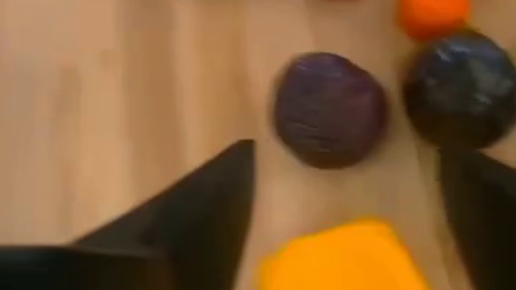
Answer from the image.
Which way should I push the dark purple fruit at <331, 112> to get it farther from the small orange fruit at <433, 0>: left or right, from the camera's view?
left
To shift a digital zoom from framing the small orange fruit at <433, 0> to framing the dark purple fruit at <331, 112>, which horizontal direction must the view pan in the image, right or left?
left
